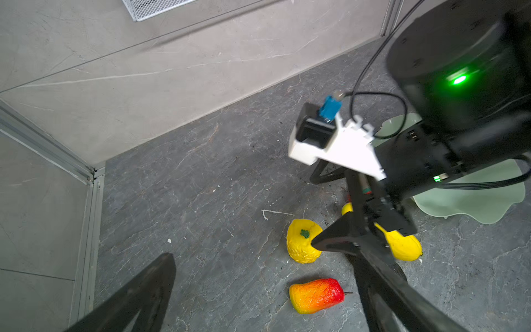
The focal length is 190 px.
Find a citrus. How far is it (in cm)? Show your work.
Location: (301, 244)
Edges: (303, 263), (305, 219)
Span in pixels = sqrt((305 - 303)^2 + (263 - 219)^2) = 44 px
True span: about 7.1 cm
Distance = focal length * true span / span in pixels = 190 * 7.1 / 44 = 30.7 cm
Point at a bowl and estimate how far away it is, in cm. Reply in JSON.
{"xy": [473, 201], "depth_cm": 33.5}
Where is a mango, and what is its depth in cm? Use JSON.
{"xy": [316, 295], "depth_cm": 27.8}
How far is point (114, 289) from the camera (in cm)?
35.6
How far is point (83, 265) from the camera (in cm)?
41.2
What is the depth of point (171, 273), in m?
0.093
